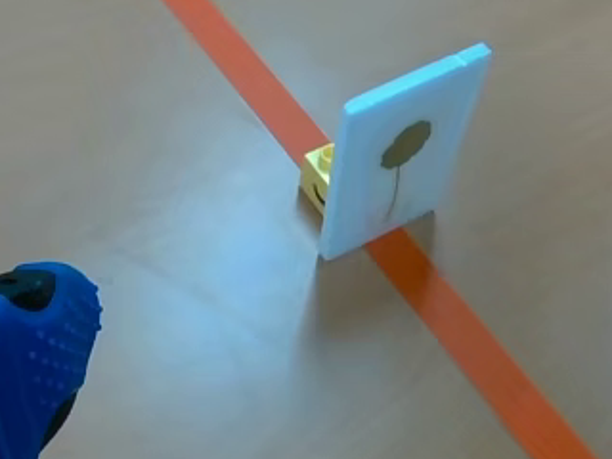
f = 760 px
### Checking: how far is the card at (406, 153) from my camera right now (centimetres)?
around 26 centimetres

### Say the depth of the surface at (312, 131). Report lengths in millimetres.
around 322 millimetres

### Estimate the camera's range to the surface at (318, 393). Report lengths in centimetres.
around 26 centimetres

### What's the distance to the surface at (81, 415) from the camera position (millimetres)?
around 247 millimetres

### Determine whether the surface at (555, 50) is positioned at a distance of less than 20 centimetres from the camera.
nope

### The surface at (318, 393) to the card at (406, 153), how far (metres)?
around 0.09 metres

